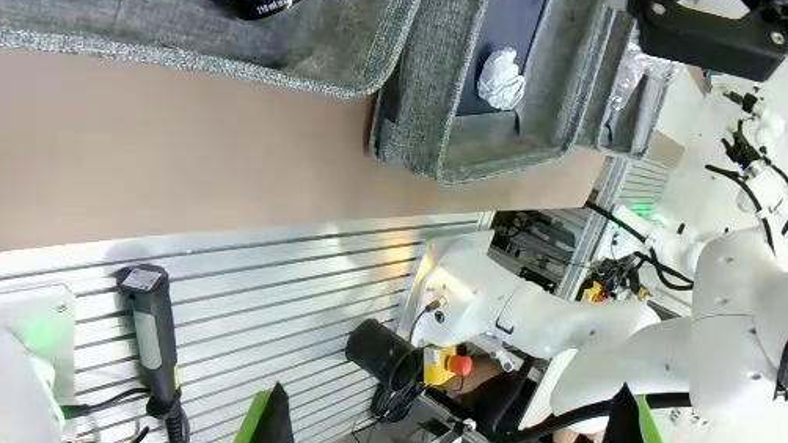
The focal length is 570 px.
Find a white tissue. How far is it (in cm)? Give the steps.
Position in the image: (501, 82)
Endpoints: (479, 80), (525, 80)
Apparent size = 525 - 479 = 46 px
True size ≈ 4.7 cm
Distance from the camera = focal length · true size / apparent size = 570 · 4.7 / 46 = 58.2 cm
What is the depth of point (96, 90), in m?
0.30
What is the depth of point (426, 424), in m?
1.27
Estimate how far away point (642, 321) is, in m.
0.86
